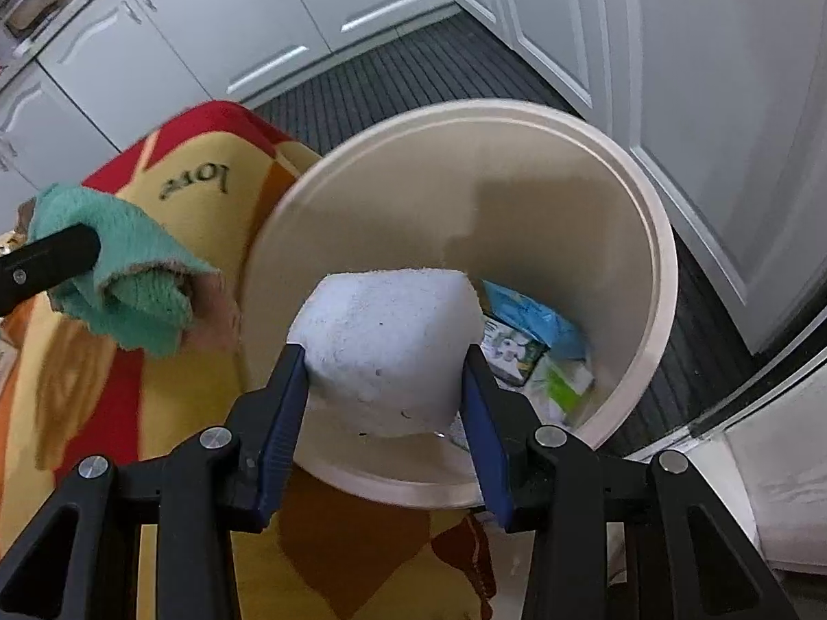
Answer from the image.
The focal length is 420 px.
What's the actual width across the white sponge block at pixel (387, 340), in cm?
About 4.5 cm.
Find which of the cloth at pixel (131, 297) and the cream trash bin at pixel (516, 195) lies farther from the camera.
The cream trash bin.
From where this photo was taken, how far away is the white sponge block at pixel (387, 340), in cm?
About 11.2 cm.
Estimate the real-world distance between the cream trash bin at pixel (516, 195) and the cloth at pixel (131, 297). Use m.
About 0.282 m.
